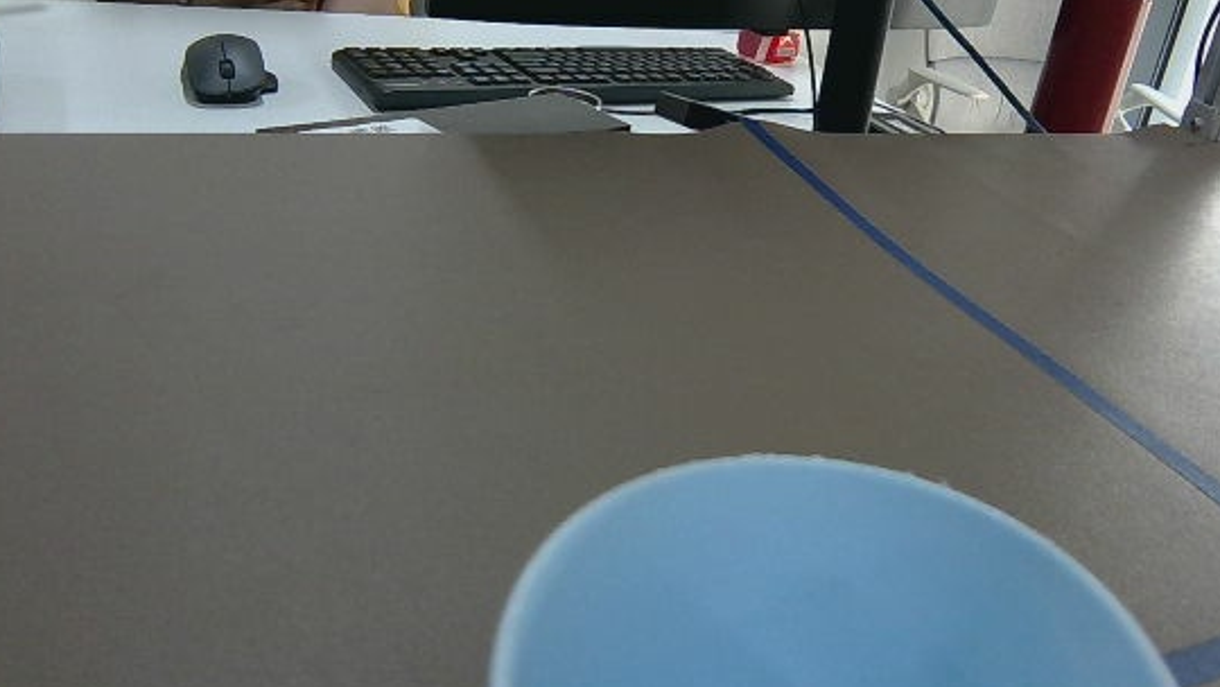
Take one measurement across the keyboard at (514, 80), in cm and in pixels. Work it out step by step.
Real size ≈ 43.5 cm
Opposite edges: (344, 80), (782, 80)
Size in the image = 782 - 344 = 438 px
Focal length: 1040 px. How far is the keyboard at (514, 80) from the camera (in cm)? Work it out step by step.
Depth = focal length × real size / size in the image = 1040 × 43.5 / 438 = 103.3 cm
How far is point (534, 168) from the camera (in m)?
0.532
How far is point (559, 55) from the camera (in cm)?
103.4
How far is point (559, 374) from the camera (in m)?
0.352
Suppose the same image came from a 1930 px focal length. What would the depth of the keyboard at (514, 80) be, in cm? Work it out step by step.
Depth = focal length × real size / size in the image = 1930 × 43.5 / 438 = 191.7 cm
